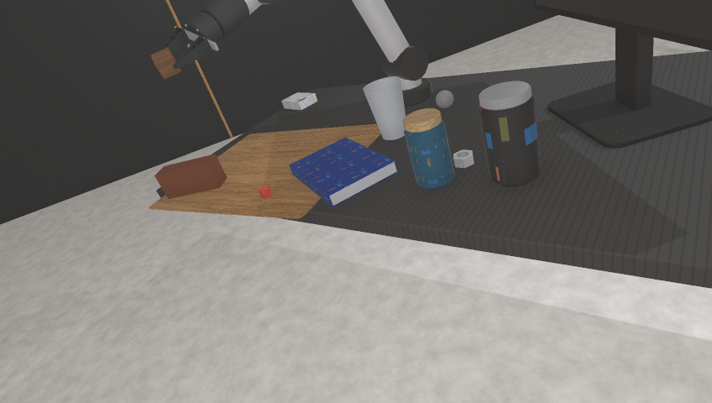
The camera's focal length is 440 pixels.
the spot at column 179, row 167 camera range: 98.5 centimeters
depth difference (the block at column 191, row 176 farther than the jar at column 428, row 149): 30.8 centimeters
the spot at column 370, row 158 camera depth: 82.6 centimeters
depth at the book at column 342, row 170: 81.5 centimeters
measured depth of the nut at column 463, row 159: 73.3 centimeters
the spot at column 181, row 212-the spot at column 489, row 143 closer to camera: The spot at column 489, row 143
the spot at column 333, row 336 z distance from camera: 143.9 centimeters
